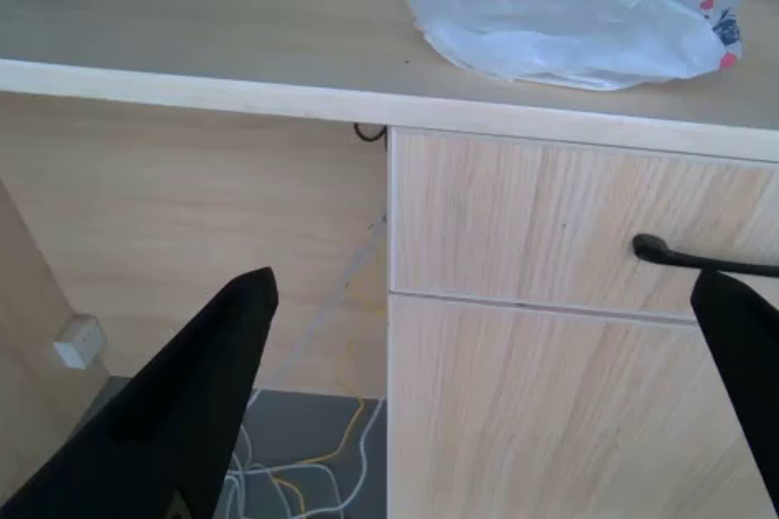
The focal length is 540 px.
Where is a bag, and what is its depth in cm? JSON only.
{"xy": [583, 43], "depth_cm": 30.6}
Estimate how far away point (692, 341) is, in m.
0.415
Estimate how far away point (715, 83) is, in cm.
34.5
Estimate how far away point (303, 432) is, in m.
1.197
